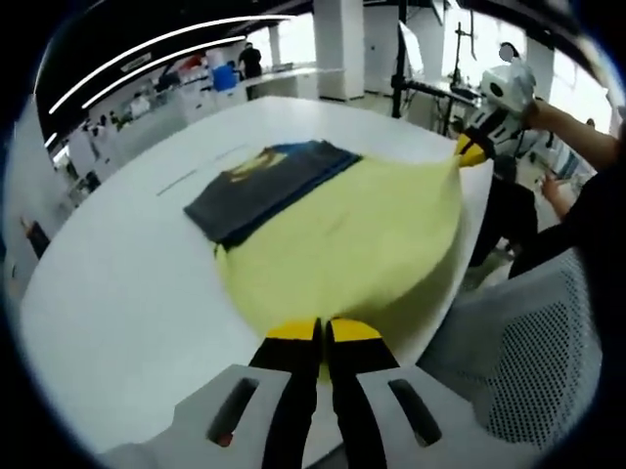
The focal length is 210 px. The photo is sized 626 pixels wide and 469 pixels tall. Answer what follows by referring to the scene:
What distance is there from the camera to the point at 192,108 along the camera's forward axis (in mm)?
1625

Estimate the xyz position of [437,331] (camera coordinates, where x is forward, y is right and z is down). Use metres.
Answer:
(0.181, 0.127, 0.111)

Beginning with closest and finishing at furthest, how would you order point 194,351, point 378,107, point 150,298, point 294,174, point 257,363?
1. point 257,363
2. point 194,351
3. point 150,298
4. point 294,174
5. point 378,107

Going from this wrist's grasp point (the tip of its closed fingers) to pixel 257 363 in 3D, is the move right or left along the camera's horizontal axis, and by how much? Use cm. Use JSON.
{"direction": "left", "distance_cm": 2.3}

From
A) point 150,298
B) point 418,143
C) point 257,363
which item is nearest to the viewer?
point 257,363

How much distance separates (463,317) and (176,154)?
0.818 metres

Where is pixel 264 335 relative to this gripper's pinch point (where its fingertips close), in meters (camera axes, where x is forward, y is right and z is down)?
(0.064, -0.056, 0.058)

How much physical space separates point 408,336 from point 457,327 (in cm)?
5.9

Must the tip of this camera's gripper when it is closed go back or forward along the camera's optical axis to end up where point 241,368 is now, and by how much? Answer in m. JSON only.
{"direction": "back", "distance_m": 0.064}

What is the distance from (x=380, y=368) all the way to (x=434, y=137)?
64.7 cm

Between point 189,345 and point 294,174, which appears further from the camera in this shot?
point 294,174

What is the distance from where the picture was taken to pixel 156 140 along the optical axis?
766 mm

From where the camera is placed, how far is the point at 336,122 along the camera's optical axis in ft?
1.902

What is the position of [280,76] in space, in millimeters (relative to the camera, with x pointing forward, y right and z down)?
(2228, -565, -2105)

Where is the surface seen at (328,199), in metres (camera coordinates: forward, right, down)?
(0.314, 0.010, -0.047)

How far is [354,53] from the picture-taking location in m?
2.905

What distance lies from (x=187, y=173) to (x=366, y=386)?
55.8cm

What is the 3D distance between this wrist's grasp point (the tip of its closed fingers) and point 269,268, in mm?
128

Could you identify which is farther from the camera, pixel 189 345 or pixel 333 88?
pixel 333 88

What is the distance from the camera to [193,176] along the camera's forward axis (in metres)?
0.423

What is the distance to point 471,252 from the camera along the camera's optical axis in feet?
0.788

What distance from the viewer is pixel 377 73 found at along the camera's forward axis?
352.6cm

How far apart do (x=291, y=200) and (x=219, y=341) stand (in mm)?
226

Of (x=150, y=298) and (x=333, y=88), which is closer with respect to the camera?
(x=150, y=298)

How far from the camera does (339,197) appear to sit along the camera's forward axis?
1.036ft

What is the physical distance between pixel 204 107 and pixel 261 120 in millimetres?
1797

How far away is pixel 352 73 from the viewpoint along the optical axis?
10.490ft
